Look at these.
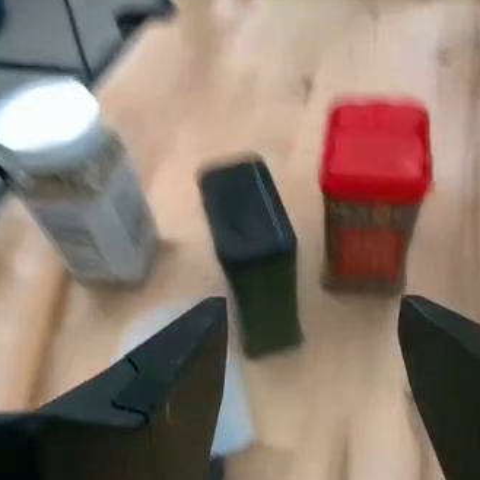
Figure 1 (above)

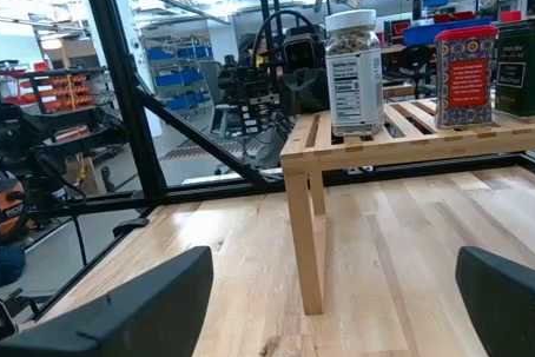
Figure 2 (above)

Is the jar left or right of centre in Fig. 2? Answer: right
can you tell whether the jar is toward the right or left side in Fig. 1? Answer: left
